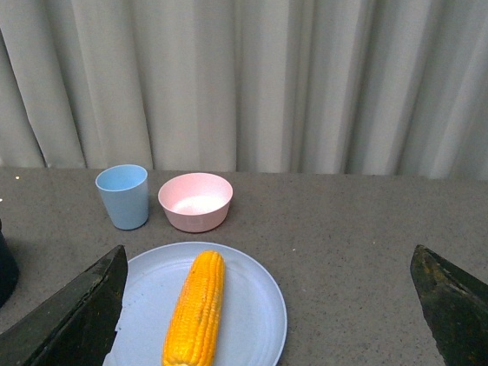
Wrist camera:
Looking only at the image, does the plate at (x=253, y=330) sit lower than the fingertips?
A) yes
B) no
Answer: A
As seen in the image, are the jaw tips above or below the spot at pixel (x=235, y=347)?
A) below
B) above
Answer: B
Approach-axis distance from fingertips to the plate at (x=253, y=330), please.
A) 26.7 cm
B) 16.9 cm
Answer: B
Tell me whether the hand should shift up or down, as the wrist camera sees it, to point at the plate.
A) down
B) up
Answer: A
